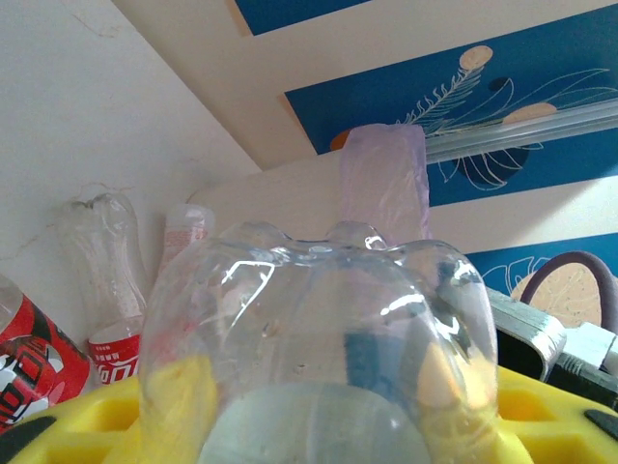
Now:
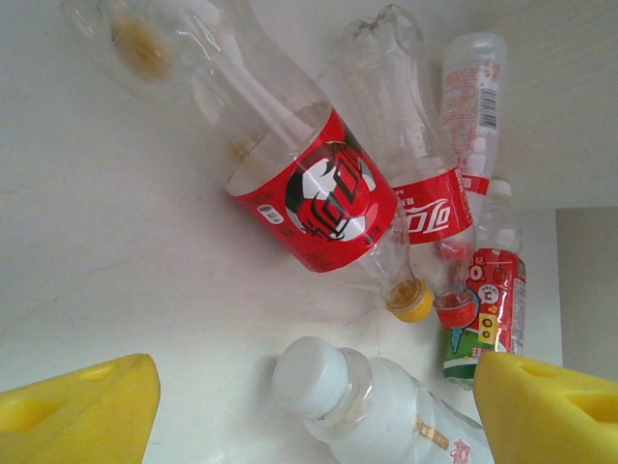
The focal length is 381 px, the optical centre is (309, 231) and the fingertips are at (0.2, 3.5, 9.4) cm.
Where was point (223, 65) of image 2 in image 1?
out of view
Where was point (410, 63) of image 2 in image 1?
[121, 239]
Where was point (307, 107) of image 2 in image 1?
out of view
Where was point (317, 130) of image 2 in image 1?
[4, 324]
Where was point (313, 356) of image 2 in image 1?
out of view
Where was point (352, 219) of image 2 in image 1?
[33, 402]
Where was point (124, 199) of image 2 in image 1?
out of view
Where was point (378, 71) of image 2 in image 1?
[90, 243]
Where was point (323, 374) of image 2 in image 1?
out of view
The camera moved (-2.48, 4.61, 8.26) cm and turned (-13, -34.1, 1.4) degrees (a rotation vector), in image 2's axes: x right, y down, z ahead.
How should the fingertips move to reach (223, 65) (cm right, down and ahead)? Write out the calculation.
In image 1: out of view, so can't triangulate
Depth ≈ 15.9 cm
Right of the camera = (x - centre x) × depth / focal length = (223 - 309) × 15.9 / 381 = -3.6 cm
Down from the camera = (y - centre y) × depth / focal length = (65 - 231) × 15.9 / 381 = -6.9 cm
Offset = (right, down, depth) - fingertips = (-3.6, -6.9, 15.9) - (0.2, 3.5, 9.4) = (-3.8, -10.4, 6.5) cm
Between the fingers? no
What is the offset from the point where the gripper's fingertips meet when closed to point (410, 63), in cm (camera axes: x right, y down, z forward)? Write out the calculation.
In image 1: (121, 239)
Lens distortion: small
With the camera's turn undone = (121, 239) rotated by (13, 34.1, -1.4) degrees = (360, 154)
Disparity in y = 154 - 63 = 91 px
Pixels from centre = 154 - 231 = -77 px
Depth = (focal length × move down - pixels from centre × move ahead) / disparity = (381 × 4.61 - (-77) × 8.26) / 91 = (1756.41 - (-636.02)) / 91 = 2392.43 / 91 = 26.3 cm
Right of the camera = (x - centre x) × depth / focal length = (410 - 309) × 26.3 / 381 = 7.0 cm
Down from the camera = (y - centre y) × depth / focal length = (63 - 231) × 26.3 / 381 = -11.6 cm
Offset = (right, down, depth) - fingertips = (7.0, -11.6, 26.3) - (0.2, 3.5, 9.4) = (6.8, -15.1, 16.9) cm
Between the fingers? no
